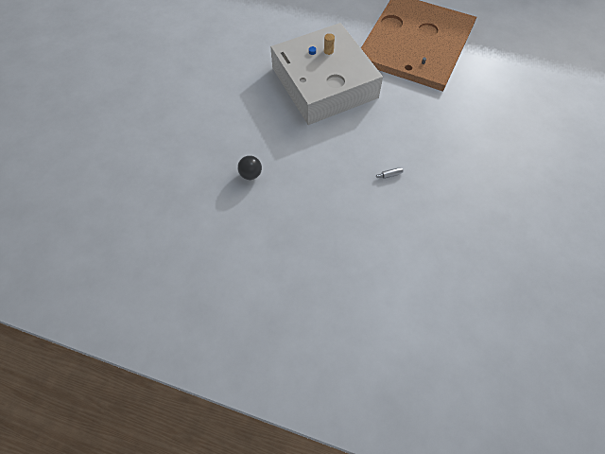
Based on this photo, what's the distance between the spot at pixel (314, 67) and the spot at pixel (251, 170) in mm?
223 mm
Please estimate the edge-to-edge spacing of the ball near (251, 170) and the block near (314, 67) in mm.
119 mm
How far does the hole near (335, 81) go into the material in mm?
6 mm
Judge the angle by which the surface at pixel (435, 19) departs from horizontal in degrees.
1°
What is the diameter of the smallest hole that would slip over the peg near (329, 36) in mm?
17 mm
